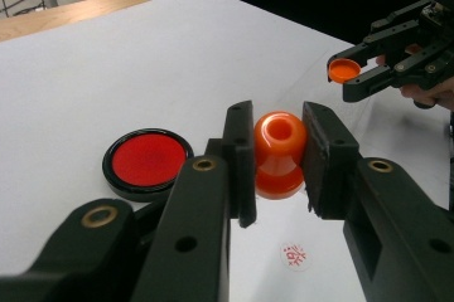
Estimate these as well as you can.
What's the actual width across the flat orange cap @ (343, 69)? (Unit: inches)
1.1 inches

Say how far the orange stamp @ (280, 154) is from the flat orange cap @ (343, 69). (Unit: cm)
17.5 centimetres

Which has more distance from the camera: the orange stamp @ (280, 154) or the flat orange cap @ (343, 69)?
the flat orange cap

